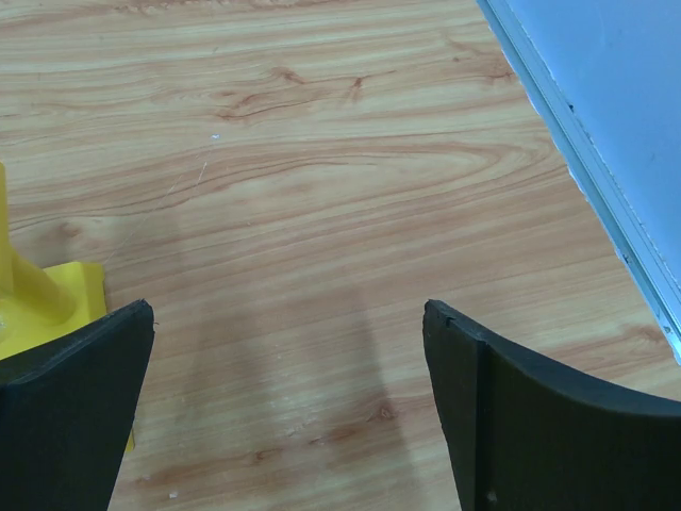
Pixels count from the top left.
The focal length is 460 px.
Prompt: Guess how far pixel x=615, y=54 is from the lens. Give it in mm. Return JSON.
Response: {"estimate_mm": 296}

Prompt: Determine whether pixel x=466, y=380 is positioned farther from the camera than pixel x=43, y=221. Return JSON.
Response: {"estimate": false}

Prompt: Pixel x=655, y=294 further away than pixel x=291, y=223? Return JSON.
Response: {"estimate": true}

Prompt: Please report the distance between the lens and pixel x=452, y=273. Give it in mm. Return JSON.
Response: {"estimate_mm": 224}

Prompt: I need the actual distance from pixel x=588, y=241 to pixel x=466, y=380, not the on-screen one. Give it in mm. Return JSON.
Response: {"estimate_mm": 171}

